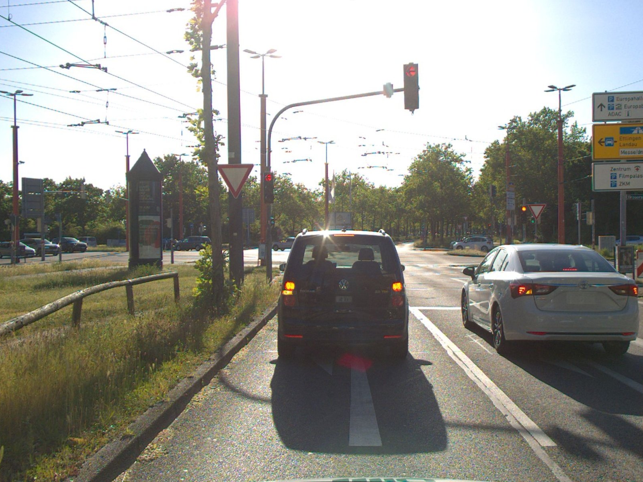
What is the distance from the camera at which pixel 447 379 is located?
281 inches

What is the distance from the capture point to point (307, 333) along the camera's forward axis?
7.98 metres

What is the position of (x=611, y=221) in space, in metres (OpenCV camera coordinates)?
(32.70, -2.13, 71.82)

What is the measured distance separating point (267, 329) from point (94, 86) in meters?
13.6

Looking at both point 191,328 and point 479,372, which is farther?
point 191,328

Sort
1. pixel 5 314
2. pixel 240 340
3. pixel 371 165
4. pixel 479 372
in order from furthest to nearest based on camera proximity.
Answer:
pixel 371 165, pixel 5 314, pixel 240 340, pixel 479 372

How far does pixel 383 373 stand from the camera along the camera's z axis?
7.60 m

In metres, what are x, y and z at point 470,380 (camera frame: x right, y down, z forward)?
(1.63, 1.45, 7.01)

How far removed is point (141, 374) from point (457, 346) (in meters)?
4.71

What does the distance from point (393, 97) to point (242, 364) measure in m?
10.7

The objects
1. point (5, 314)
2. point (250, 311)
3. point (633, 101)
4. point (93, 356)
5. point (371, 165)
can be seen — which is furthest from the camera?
point (371, 165)

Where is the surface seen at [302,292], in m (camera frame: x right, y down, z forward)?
(-0.24, 0.60, 8.06)

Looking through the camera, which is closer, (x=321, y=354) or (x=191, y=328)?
(x=321, y=354)

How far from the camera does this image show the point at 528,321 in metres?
8.15

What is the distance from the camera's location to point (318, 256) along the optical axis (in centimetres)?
973

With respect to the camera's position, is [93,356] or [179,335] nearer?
[93,356]

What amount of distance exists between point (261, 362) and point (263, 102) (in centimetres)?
3354

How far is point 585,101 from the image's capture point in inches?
868

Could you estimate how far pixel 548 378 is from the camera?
7.36 metres

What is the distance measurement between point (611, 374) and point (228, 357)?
14.8 feet

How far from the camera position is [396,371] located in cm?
770

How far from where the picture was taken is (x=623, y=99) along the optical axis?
21.8 metres

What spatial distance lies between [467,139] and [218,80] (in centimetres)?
2402
